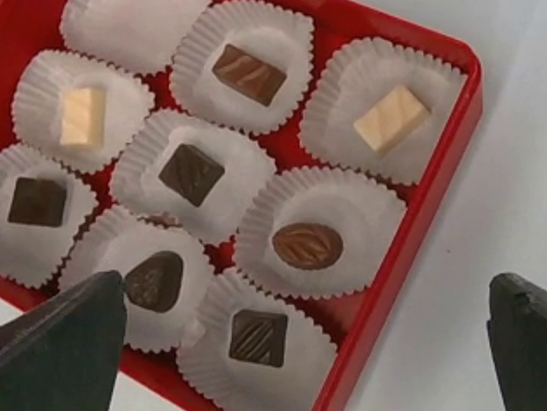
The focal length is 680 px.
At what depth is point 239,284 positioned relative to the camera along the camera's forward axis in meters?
0.346

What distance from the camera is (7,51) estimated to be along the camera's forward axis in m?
0.381

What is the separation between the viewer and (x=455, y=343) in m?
0.326

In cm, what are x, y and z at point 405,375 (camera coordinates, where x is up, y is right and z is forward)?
(-8.3, 6.5, 33.1)

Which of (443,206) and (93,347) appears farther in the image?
(443,206)

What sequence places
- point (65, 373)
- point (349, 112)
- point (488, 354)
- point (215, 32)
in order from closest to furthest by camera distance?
point (65, 373), point (488, 354), point (349, 112), point (215, 32)

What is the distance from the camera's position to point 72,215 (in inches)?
15.07

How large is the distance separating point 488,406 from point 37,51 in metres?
0.312

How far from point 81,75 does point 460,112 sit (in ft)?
0.723

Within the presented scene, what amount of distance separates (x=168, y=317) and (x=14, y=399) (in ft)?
0.869

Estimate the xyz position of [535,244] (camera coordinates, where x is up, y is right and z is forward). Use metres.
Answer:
(-0.019, 0.126, 0.320)

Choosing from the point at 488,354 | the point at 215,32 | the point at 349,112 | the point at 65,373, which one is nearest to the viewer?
the point at 65,373

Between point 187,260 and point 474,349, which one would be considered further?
point 187,260

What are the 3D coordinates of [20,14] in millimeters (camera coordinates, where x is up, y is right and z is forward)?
(104, -138, 378)

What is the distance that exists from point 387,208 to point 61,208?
0.598ft

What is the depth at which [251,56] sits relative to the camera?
14.39 inches

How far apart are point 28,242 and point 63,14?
134mm

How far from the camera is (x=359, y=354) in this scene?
30.7cm

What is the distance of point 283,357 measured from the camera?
33.8cm

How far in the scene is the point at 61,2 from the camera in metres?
0.401

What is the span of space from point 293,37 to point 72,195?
0.490ft

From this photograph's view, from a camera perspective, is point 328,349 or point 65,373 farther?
point 328,349

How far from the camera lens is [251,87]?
36.4cm
